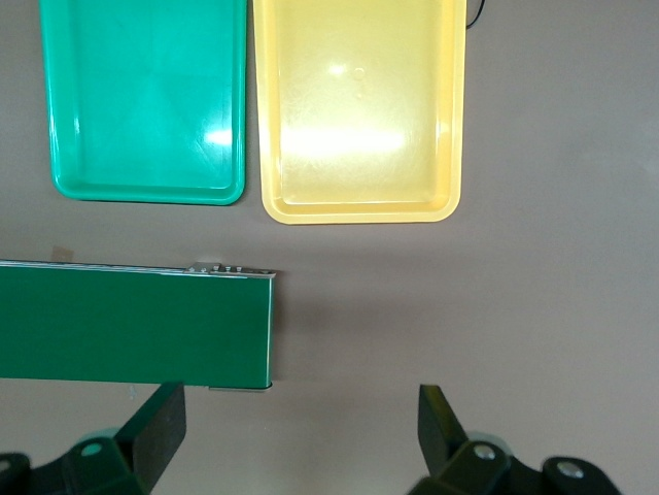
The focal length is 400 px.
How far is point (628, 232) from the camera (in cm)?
57.3
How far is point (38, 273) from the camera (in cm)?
49.4
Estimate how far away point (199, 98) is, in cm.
53.2
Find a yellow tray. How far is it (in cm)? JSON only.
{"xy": [360, 77], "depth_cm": 53.2}
